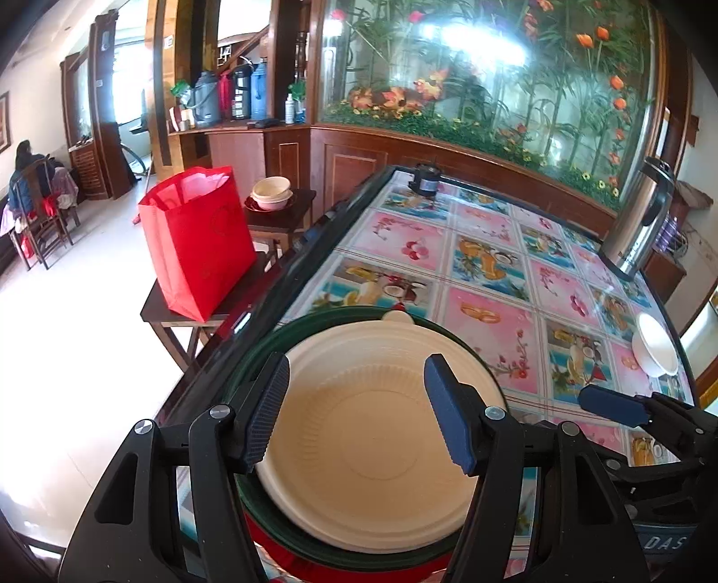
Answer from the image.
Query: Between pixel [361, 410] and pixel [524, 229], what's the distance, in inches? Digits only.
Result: 20.5
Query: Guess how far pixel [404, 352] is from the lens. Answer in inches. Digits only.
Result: 7.4
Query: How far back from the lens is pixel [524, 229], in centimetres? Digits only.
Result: 49.7
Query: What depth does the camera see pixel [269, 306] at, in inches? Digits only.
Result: 11.3
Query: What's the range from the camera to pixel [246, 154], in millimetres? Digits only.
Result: 1243
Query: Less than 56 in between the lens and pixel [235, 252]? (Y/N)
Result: Y
